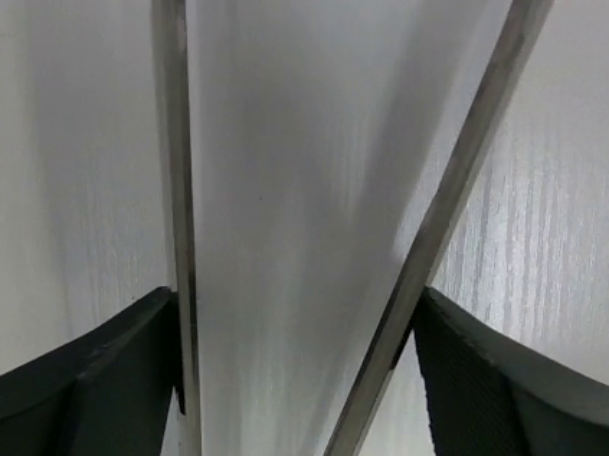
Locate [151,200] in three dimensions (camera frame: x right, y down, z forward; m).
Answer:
(-0.039, -0.007, 0.143)

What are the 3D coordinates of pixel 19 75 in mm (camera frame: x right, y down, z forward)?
(-69, -37, 134)

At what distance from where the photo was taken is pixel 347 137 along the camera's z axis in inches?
5.59

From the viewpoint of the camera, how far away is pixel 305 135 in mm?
141

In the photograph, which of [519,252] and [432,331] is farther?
[519,252]

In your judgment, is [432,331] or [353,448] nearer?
[432,331]

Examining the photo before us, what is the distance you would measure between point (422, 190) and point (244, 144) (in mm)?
47

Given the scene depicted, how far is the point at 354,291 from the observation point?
0.495 ft

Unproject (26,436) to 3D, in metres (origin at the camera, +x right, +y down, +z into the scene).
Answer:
(-0.034, 0.025, 0.067)

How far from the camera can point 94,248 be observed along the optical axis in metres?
0.145

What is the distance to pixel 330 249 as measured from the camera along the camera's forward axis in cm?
14.8

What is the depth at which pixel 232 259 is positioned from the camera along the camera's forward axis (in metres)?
0.147

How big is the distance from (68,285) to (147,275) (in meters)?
0.021

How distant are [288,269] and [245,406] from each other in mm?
42

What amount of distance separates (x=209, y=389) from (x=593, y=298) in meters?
0.109

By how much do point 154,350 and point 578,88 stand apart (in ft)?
0.396

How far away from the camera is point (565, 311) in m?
0.155

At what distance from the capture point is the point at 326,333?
0.503ft

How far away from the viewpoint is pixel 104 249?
0.145m

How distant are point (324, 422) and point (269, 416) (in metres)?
0.016
